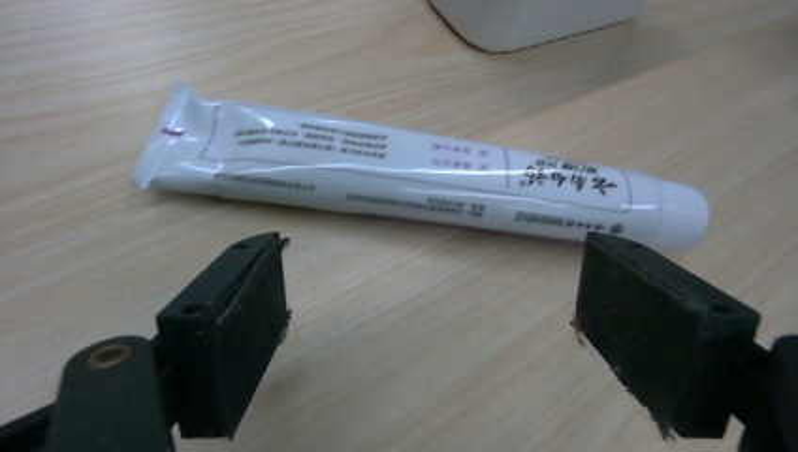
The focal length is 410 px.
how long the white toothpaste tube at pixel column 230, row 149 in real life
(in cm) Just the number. 20
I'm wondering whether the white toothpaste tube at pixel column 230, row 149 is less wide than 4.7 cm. yes
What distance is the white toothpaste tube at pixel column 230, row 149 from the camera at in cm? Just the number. 14
